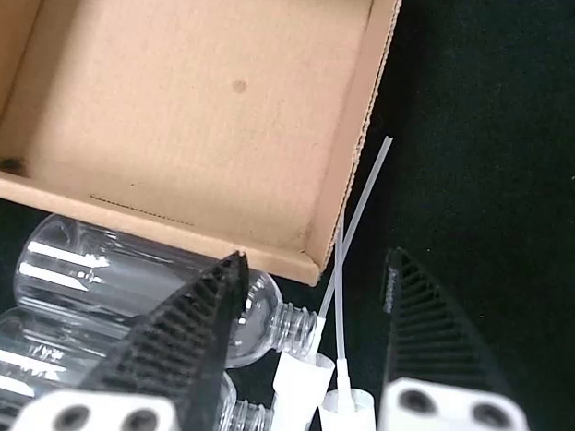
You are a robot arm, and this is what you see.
Which one's further back, the cardboard box at (175,115) or pixel (397,394)?
a: pixel (397,394)
b: the cardboard box at (175,115)
b: the cardboard box at (175,115)
Give me the range from the camera to pixel (413,16).
a: 0.202 m
b: 0.125 m
c: 0.048 m
d: 0.078 m
a: 0.202 m
In the actual world, the cardboard box at (175,115) is how far from pixel (413,16)?
a: 0.249 m
b: 0.030 m
c: 0.123 m
d: 0.061 m
c: 0.123 m
depth from camera for pixel (318,25)
a: 0.281 m
b: 0.200 m
b: 0.200 m
Now determine: pixel (495,396) or pixel (441,268), which is farther from the camera?
a: pixel (495,396)
b: pixel (441,268)
b: pixel (441,268)
Say how far pixel (318,25) is from pixel (12,85).
a: 0.146 m
b: 0.067 m
a: 0.146 m
Give me the range from the camera to pixel (276,104).
a: 0.129 m
b: 0.084 m
c: 0.055 m
d: 0.196 m
d: 0.196 m
I'd like the distance from the camera to pixel (12,85).
a: 0.192 m
b: 0.106 m
c: 0.626 m
d: 0.346 m
a: 0.192 m
